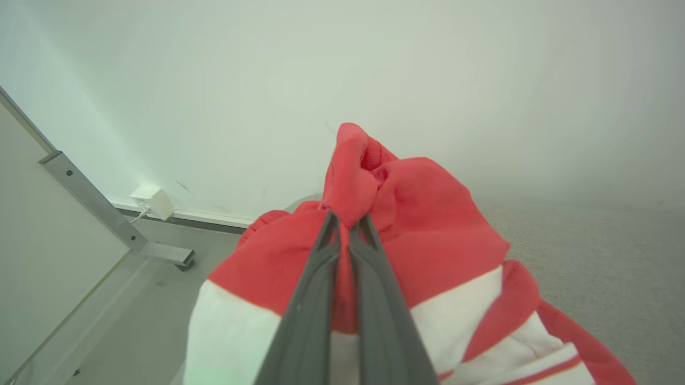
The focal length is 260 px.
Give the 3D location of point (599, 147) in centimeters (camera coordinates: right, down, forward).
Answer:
(36.7, -8.2, 35.4)

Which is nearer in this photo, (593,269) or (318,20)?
(593,269)

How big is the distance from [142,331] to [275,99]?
60.2 centimetres

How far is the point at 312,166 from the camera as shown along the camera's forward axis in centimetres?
51.2

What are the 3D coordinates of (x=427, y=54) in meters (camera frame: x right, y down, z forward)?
(0.115, -0.201, 0.344)

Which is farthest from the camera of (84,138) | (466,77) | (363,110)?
(84,138)

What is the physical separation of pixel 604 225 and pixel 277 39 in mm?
486

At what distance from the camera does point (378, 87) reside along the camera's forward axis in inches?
15.23

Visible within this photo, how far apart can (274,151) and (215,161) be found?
15.9 centimetres

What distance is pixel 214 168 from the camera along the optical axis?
589 millimetres

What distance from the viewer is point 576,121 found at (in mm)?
342

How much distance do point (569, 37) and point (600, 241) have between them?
9.47 inches

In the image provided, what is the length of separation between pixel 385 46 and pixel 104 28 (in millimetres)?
501

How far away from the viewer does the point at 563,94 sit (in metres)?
0.328

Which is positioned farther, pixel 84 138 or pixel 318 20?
pixel 84 138

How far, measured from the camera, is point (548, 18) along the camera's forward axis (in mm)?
286

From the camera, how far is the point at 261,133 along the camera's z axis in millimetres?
494

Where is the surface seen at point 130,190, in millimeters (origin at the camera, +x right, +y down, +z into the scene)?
(-620, -41, 740)

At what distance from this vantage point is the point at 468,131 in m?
0.392

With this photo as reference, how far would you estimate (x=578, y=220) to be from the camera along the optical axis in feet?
0.935

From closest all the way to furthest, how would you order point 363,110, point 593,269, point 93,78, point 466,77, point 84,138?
point 593,269 < point 466,77 < point 363,110 < point 93,78 < point 84,138

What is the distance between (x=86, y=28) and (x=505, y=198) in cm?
81.5

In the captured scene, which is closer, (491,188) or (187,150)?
(491,188)
